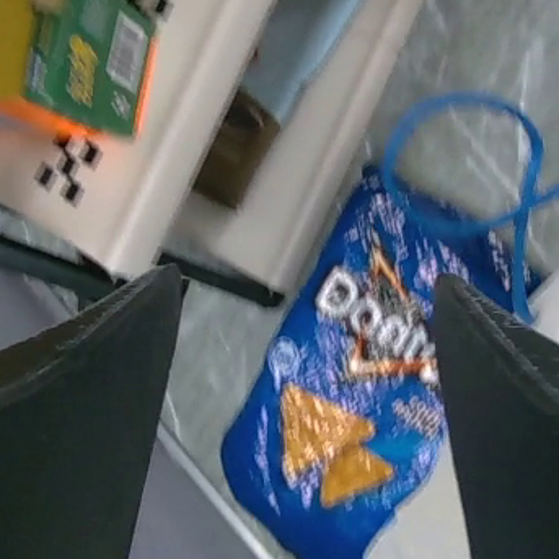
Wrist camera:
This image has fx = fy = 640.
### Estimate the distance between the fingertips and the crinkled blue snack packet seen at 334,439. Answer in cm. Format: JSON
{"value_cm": 36.5}

